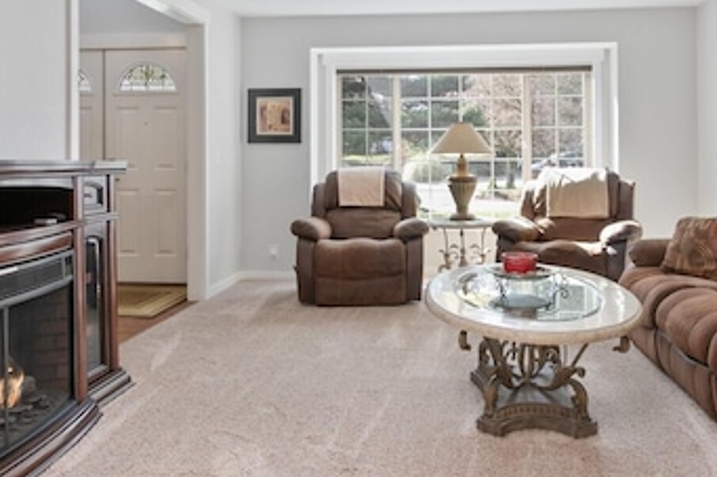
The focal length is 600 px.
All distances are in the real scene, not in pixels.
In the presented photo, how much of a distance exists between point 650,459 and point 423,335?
5.61 ft

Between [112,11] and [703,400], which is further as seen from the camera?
[112,11]

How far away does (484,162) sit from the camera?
17.8ft

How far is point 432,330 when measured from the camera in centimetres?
380

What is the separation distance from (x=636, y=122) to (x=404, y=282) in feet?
8.13

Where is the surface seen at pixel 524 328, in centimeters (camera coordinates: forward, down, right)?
(211, 31, 59)

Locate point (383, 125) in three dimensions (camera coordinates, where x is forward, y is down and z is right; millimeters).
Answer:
(5571, -1095, 257)

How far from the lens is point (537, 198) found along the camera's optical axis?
181 inches

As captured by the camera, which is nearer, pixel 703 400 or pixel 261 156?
pixel 703 400

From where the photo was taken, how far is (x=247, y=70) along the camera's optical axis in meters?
5.41

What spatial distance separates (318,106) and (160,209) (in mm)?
1660

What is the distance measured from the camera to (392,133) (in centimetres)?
557

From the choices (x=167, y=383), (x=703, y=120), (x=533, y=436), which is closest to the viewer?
(x=533, y=436)

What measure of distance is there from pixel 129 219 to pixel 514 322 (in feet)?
13.6

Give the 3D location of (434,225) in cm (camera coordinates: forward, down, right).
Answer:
(454, -11, 59)

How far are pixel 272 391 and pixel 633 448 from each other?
157 centimetres

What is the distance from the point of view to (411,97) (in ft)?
18.0

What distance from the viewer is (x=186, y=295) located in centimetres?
497

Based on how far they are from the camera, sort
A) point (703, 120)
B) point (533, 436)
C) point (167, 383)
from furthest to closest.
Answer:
point (703, 120) → point (167, 383) → point (533, 436)

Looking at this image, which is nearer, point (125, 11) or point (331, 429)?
point (331, 429)

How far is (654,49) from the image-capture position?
4.75m

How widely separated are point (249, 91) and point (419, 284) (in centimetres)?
242

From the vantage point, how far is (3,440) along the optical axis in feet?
7.27
